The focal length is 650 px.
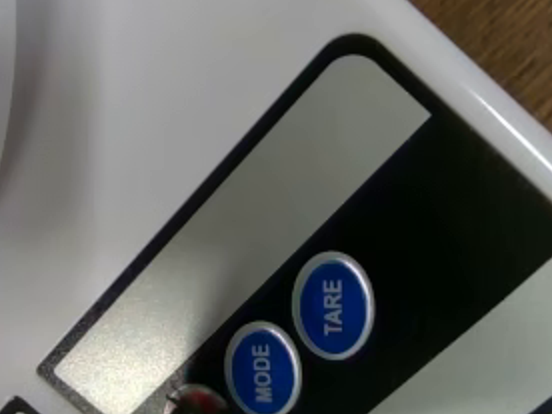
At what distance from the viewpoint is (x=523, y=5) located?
9.7cm

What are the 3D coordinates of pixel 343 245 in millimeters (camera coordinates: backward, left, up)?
(-87, -9, -5)

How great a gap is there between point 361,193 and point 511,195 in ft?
0.06

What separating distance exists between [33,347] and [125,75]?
43 mm

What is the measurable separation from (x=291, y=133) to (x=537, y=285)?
0.04m

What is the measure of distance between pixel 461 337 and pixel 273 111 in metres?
0.04

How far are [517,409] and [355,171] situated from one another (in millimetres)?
40

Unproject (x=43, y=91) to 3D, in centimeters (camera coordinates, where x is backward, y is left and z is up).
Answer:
(-8.6, 3.2, 1.6)

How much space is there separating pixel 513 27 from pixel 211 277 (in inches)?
2.23

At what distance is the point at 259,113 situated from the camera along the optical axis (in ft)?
0.28

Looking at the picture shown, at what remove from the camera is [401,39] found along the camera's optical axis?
0.262 ft

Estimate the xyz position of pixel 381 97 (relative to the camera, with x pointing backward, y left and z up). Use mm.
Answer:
(-82, -13, 14)

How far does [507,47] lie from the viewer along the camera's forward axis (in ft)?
0.32

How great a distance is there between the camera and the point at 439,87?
0.08 m

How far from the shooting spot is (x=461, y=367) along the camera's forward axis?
0.09m

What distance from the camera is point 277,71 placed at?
82 mm

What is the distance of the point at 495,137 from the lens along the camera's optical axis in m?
0.08

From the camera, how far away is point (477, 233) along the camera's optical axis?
8.5 centimetres
